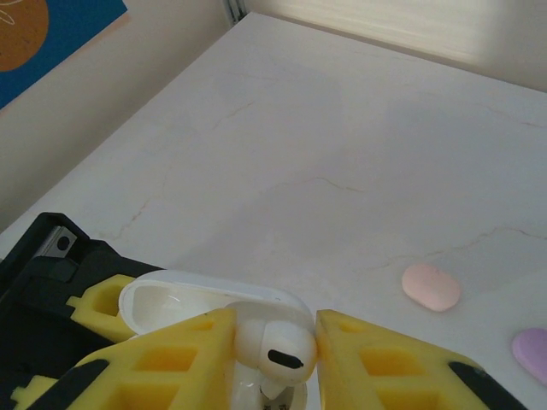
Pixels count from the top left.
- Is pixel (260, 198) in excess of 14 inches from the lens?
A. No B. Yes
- B
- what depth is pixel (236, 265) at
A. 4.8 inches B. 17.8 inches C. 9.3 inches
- B
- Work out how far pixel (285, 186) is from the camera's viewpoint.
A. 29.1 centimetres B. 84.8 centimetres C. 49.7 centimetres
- C
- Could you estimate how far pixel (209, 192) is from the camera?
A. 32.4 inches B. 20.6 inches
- B
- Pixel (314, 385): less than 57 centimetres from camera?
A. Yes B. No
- A
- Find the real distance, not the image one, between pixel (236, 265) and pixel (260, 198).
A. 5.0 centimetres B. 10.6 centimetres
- B
